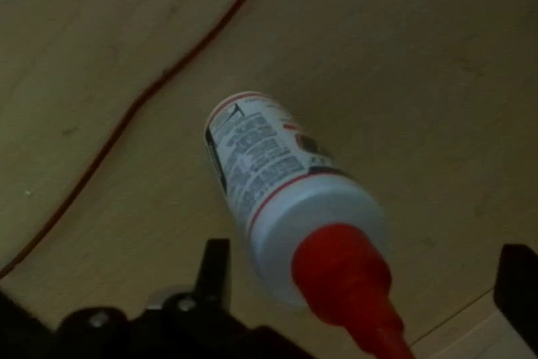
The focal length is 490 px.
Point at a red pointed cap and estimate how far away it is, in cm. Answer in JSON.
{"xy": [341, 272], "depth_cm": 13.0}
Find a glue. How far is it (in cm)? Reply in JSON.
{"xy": [308, 217], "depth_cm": 14.0}
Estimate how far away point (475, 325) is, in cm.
33.4
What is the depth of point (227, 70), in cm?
20.8
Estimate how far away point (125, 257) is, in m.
0.236
